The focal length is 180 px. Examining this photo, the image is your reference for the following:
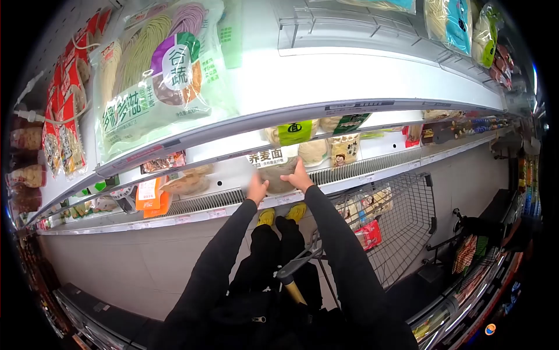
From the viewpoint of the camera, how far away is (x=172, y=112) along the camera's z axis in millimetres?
153

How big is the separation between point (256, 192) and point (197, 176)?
26.9 centimetres

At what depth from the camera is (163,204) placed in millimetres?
659

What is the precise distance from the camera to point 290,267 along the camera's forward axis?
391 mm

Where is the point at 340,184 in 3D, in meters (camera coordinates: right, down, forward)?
(0.309, 0.052, 0.889)

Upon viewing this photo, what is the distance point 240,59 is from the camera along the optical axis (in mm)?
166

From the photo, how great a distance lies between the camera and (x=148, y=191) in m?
0.650

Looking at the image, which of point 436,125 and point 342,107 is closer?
point 342,107

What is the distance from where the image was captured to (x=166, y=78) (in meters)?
0.133

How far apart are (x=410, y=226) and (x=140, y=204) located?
1.497 metres

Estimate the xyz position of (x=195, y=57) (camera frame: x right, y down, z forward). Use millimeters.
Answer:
(-87, -120, 139)

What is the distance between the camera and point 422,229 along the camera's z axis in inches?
29.63

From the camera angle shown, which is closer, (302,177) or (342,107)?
(342,107)

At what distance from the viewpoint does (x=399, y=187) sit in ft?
2.834

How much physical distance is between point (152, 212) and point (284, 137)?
69.3 cm

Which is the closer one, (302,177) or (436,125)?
(302,177)

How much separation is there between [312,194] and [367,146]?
21.22 inches

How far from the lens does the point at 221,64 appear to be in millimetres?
135

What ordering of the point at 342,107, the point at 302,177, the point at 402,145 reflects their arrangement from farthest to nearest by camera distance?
1. the point at 402,145
2. the point at 302,177
3. the point at 342,107

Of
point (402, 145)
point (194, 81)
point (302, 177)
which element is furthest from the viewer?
point (402, 145)

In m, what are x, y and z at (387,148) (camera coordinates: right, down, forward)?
(0.590, -0.143, 0.861)

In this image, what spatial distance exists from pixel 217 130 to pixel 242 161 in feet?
2.213

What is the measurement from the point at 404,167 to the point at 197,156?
41.99 inches
